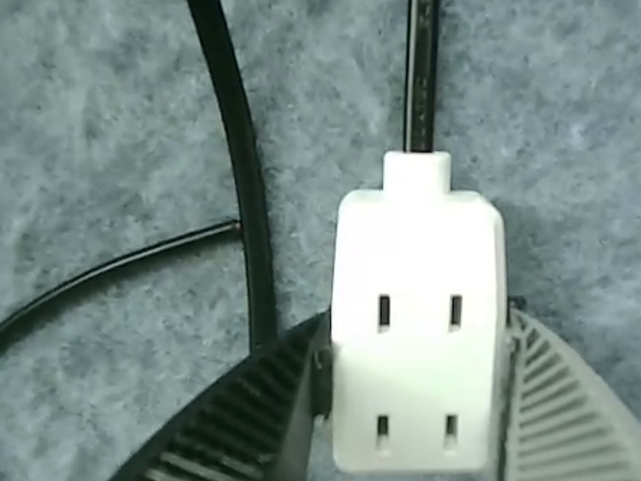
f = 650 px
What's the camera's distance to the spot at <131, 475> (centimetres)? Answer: Around 9 cm.
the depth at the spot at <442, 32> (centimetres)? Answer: It's 11 cm away.
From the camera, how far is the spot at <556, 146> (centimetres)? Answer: Its depth is about 11 cm.
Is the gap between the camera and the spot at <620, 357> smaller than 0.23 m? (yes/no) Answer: Yes.
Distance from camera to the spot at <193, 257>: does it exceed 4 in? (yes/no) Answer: Yes.
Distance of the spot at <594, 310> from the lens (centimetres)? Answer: The spot at <594, 310> sits about 12 cm away.
